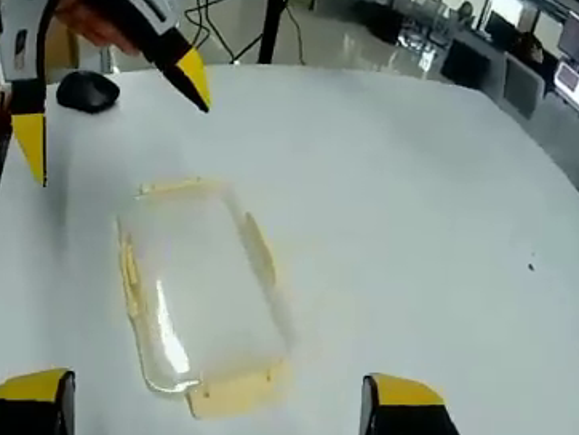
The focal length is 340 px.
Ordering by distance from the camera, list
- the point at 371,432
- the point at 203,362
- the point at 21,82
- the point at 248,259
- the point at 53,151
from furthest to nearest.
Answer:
the point at 53,151 → the point at 248,259 → the point at 203,362 → the point at 21,82 → the point at 371,432

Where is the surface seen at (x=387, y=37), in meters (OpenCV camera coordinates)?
(1.557, -2.540, 4.269)

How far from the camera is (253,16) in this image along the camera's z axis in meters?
3.322

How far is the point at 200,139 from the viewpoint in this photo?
0.361 metres

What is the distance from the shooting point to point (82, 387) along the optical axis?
0.164m

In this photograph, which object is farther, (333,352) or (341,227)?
(341,227)

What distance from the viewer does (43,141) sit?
0.531 feet

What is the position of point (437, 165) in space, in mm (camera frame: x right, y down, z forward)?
(225, -74, 468)

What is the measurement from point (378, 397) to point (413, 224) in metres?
0.289

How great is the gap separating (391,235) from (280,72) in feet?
1.173

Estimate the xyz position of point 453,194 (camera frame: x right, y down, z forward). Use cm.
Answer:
(22.9, -3.0, 42.7)

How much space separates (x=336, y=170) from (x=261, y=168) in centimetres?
9.0

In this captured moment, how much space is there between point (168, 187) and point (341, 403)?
235 mm

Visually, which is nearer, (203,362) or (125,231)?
(203,362)

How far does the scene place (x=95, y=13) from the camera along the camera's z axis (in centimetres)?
18.4

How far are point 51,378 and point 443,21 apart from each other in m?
5.565

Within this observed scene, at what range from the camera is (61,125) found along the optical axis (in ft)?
1.062

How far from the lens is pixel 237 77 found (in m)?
0.496

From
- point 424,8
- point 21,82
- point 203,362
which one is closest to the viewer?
point 21,82

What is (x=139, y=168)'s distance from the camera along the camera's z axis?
1.007 ft

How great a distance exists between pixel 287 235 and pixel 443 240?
188 millimetres

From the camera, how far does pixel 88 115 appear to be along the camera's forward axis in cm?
34.7

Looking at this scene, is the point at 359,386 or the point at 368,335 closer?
the point at 359,386
